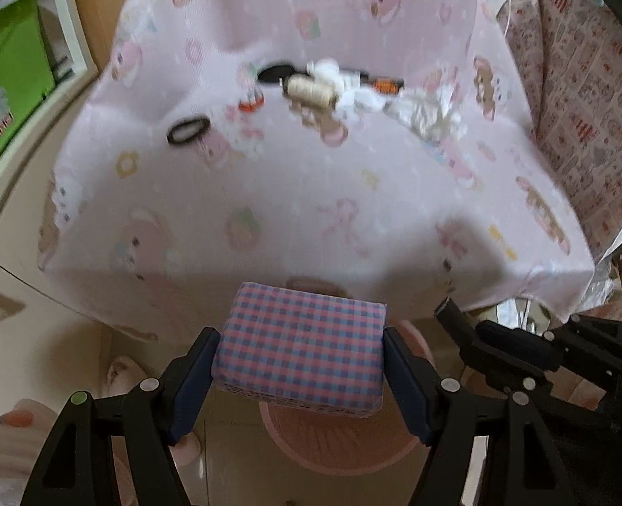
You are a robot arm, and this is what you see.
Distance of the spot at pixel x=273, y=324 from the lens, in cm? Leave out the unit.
11.1
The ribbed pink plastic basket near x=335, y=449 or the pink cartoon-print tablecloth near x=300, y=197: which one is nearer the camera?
pink cartoon-print tablecloth
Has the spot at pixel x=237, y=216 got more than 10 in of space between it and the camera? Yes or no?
no
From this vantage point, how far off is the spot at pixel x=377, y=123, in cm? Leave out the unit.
22.6
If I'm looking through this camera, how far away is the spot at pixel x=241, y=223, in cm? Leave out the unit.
16.1
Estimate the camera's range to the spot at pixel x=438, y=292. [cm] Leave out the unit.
17.9
